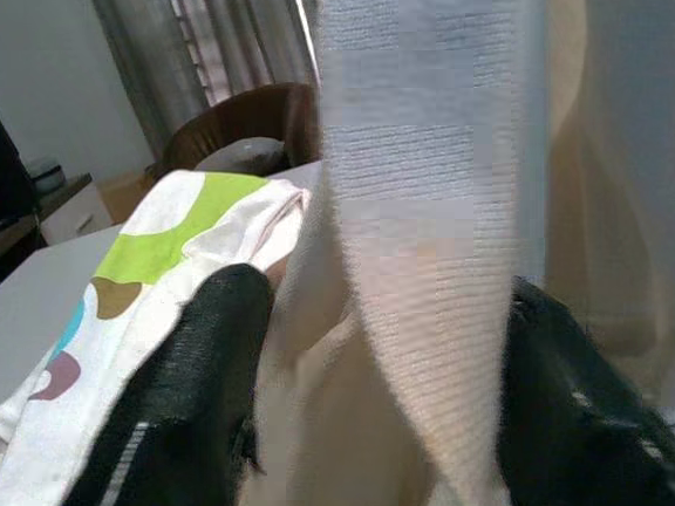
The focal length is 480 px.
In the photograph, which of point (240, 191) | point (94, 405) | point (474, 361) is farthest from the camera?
point (240, 191)

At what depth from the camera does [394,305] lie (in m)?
0.065

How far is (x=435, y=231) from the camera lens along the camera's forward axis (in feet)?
0.220

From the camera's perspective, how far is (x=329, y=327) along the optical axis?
0.325ft

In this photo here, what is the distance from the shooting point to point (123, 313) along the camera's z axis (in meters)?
0.264

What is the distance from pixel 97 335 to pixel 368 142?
22.9cm

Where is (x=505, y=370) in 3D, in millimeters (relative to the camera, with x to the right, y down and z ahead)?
(25, 18, 72)

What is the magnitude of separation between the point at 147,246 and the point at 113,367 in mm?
119

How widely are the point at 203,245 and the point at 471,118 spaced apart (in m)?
0.275

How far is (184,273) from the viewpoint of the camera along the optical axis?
0.286 meters

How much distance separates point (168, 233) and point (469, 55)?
309mm

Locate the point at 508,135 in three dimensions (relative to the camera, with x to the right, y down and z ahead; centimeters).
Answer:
(2.4, -1.7, 6.8)

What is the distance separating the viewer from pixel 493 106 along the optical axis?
6.8 cm

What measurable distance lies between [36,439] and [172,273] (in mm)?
119

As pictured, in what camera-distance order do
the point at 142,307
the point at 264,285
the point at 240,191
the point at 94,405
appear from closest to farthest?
1. the point at 264,285
2. the point at 94,405
3. the point at 142,307
4. the point at 240,191

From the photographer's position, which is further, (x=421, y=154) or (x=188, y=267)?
(x=188, y=267)

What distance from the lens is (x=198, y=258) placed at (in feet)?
1.004

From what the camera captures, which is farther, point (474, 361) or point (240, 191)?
point (240, 191)

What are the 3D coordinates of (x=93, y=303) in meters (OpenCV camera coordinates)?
(-0.140, 0.029, 0.268)

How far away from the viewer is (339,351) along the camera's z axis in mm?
98

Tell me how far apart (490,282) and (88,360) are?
22.3cm

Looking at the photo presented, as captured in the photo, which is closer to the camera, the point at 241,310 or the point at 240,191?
the point at 241,310

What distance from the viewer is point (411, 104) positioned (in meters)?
0.068
